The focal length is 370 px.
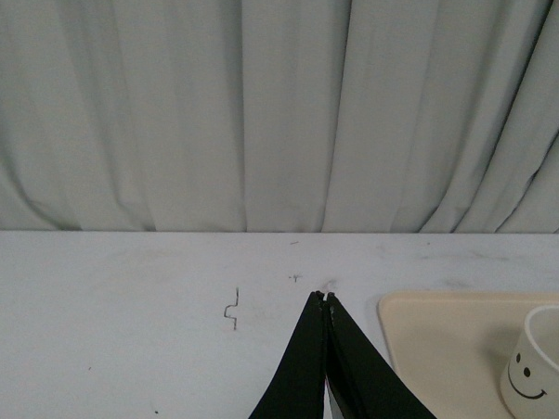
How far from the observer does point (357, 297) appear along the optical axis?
1.537 ft

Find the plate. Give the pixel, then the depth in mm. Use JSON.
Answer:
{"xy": [439, 345], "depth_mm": 403}

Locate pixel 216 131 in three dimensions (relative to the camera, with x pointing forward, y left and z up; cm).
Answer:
(46.4, 7.8, 9.7)

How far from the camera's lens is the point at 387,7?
15.29 inches

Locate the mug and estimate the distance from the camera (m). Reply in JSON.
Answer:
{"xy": [543, 364], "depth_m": 0.284}

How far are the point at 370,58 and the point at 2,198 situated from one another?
53.7 cm

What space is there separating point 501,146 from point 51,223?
2.170 feet

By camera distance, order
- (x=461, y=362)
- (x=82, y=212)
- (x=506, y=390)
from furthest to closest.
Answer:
(x=82, y=212) > (x=461, y=362) > (x=506, y=390)

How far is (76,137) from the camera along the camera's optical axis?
1.518 ft

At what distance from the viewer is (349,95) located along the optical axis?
0.436 meters

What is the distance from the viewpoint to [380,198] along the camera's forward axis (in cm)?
53.9

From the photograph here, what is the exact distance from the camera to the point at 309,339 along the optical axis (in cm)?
7.8

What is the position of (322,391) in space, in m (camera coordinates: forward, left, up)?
(0.065, -0.008, -0.033)

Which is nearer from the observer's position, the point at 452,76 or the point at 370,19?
the point at 370,19

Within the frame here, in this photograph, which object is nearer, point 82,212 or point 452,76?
point 452,76

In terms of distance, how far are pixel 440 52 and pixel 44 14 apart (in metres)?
0.433

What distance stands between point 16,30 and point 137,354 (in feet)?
1.202

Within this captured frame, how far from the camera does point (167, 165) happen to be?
1.599 feet

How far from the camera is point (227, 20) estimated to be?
0.399 m
